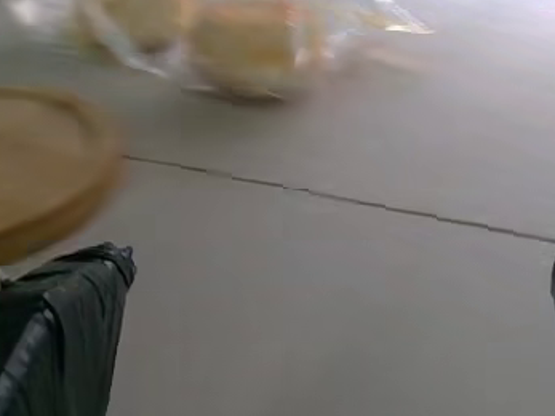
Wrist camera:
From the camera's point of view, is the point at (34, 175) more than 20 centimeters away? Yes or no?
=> Yes
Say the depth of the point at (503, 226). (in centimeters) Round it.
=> 26 centimeters
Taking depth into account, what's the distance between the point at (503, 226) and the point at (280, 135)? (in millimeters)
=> 121 millimeters
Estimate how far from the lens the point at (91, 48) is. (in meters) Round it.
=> 0.38 meters
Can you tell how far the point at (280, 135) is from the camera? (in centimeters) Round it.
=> 33 centimeters
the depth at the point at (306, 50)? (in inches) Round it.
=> 14 inches
